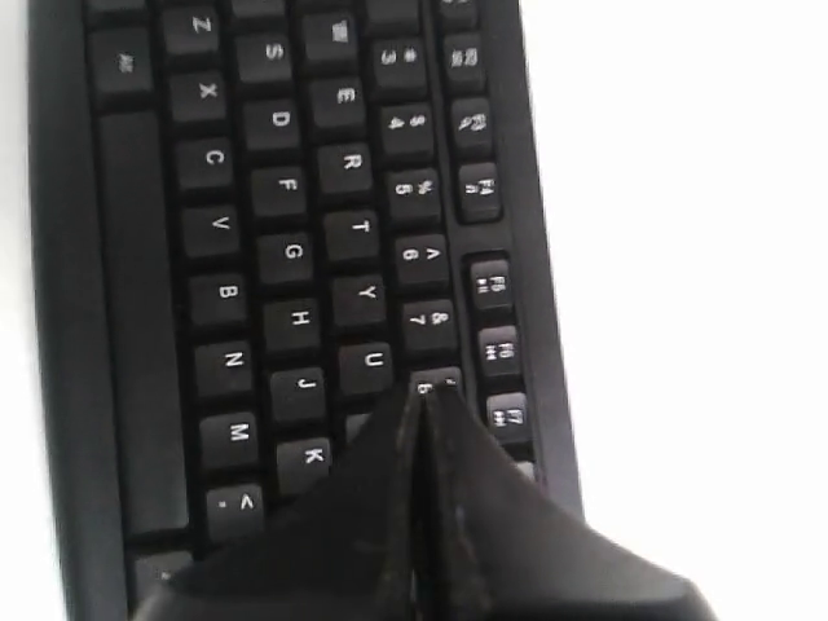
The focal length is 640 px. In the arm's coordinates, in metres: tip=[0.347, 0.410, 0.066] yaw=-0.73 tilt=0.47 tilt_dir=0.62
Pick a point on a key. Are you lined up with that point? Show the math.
Key: pixel (298, 391)
Going straight down, the gripper lands at: (393, 428)
Error right in the image ~ -0.026 m
Error up in the image ~ 0.011 m
Image right, in the arm's axes = (cos(yaw), sin(yaw)) = (cos(-0.73), sin(-0.73)) = (0.745, -0.667)
Image up, in the arm's axes = (-sin(yaw), cos(yaw)) = (0.667, 0.745)
Move = error right * image right + error up * image up = -0.026 * (0.745, -0.667) + 0.011 * (0.667, 0.745) = (-0.012, 0.026) m
New position = tip + move = (0.347, 0.410) + (-0.012, 0.026) = (0.335, 0.436) m
Distance to move = sqrt((-0.012)**2 + 0.026**2) = 0.029 m
Lined up (within 0.02 m)? 0.029 >= 0.02, so no
